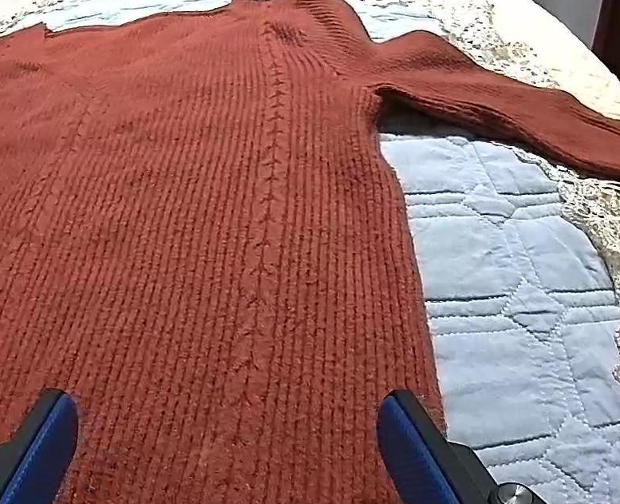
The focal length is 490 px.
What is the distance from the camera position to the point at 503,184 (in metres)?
0.233

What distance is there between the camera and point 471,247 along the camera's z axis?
0.667 feet

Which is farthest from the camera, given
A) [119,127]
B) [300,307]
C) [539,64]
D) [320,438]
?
[539,64]

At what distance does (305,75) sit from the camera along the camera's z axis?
0.278 m

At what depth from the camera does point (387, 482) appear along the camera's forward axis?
13.1 cm

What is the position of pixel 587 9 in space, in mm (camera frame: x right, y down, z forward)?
(1369, -1129, 1859)

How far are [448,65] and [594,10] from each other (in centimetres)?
223.1

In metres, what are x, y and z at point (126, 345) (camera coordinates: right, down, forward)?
(-0.062, 0.032, 0.156)

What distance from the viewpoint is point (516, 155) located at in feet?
0.814

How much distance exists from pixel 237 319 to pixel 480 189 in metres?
0.137

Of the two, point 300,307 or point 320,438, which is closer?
point 320,438

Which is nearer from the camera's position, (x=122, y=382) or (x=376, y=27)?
(x=122, y=382)

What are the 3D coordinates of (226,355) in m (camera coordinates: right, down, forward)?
(-0.027, 0.034, 0.156)

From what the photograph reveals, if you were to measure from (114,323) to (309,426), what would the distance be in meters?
0.078

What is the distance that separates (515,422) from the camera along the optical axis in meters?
0.149

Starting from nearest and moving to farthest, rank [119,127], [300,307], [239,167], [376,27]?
1. [300,307]
2. [239,167]
3. [119,127]
4. [376,27]

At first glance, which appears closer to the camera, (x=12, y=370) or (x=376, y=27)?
(x=12, y=370)

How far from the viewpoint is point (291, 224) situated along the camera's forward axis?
19.9 centimetres

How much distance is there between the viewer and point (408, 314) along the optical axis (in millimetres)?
168

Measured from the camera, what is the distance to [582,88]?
12.78 inches

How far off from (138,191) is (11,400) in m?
0.111

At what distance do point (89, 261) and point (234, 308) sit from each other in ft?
0.213

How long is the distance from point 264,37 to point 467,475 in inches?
12.55
